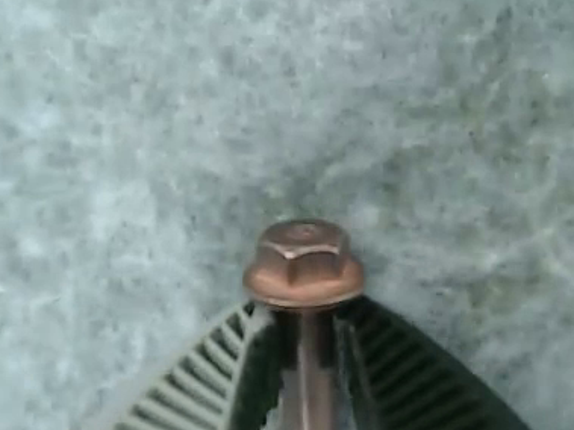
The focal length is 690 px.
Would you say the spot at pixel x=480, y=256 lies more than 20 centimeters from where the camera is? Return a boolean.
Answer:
false
